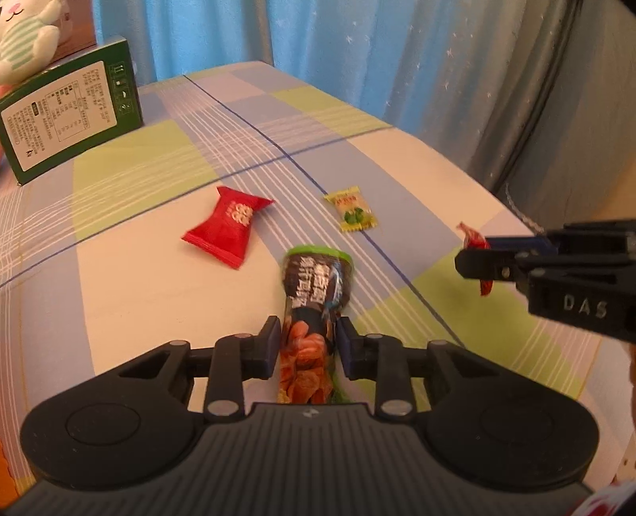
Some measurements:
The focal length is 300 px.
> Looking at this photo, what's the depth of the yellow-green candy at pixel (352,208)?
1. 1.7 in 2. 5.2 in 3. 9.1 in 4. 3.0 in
3
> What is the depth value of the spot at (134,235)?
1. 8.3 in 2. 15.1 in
1
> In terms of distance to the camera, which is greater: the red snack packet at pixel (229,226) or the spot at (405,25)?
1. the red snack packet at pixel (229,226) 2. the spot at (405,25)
2
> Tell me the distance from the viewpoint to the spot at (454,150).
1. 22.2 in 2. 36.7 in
2
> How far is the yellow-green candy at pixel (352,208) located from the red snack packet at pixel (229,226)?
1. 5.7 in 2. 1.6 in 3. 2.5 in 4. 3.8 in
4
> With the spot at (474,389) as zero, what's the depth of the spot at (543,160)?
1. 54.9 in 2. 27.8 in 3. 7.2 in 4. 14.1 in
2
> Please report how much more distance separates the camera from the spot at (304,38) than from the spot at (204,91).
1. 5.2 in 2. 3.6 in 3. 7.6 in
3
